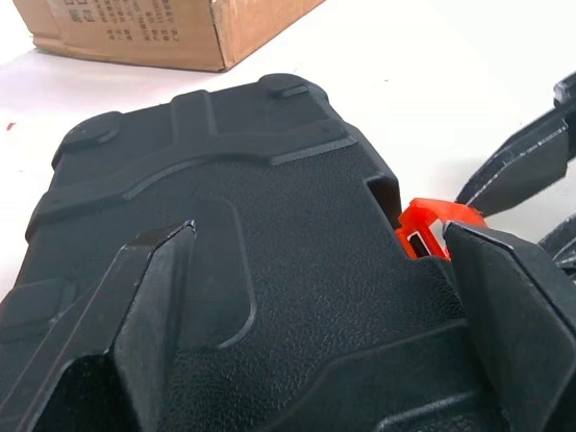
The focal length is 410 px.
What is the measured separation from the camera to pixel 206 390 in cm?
8.8

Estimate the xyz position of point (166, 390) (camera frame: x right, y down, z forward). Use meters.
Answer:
(-0.024, 0.035, 0.081)

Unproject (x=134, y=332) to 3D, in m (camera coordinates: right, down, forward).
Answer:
(-0.024, 0.018, 0.065)

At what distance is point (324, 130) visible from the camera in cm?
15.3

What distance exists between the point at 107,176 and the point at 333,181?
0.083 meters

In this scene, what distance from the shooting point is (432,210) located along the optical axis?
0.442 ft

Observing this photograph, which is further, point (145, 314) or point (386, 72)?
point (386, 72)

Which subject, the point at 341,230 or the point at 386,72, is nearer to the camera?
the point at 341,230

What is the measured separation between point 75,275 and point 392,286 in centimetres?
8.9

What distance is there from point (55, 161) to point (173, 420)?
13.4cm

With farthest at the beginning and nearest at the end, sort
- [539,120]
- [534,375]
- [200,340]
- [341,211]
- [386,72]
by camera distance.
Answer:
[386,72]
[539,120]
[341,211]
[200,340]
[534,375]

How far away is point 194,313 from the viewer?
0.335 feet

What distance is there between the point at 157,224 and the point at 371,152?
0.075 m

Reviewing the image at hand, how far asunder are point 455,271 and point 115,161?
12.9 cm

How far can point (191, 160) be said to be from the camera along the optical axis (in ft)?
0.492

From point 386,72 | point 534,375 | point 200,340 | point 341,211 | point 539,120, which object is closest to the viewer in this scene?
point 534,375

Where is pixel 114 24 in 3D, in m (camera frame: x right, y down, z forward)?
(-0.166, -0.184, 0.392)

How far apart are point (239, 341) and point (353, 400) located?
2.9cm

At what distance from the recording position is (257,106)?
0.178m

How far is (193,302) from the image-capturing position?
4.12 inches

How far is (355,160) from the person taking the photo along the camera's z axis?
0.140 meters

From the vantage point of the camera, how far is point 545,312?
6.5 cm

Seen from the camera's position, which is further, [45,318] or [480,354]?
[45,318]
